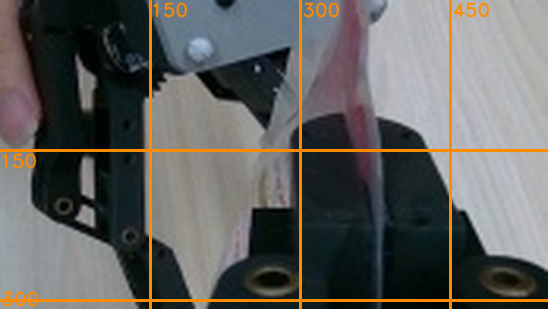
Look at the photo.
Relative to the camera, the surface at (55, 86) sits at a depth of eight inches.
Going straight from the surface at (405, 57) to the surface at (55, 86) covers ten inches.
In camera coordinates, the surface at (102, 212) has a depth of eight inches.
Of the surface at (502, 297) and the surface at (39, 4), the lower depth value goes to the surface at (502, 297).
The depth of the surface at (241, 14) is six inches.
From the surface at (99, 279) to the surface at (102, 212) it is six inches.
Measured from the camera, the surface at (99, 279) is fourteen inches away.
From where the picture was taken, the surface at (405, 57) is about sixteen inches away.
